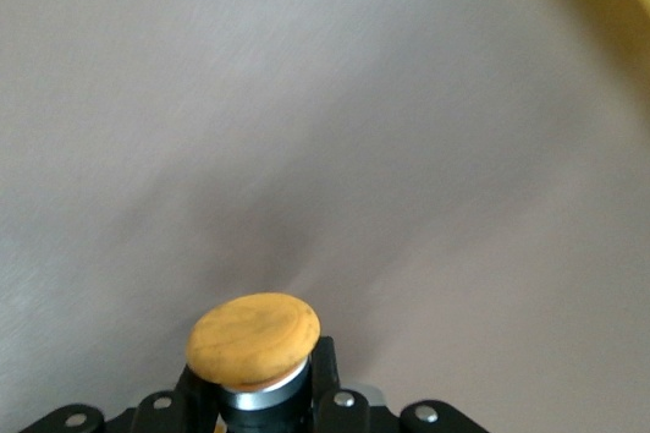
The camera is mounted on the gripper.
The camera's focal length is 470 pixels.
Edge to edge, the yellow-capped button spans 3.8 cm.
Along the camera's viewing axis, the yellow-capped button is 13.0 cm out.
